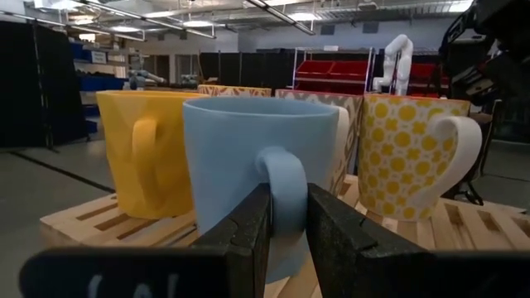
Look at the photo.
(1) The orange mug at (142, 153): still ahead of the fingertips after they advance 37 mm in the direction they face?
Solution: Yes
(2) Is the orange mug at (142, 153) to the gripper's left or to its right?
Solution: left
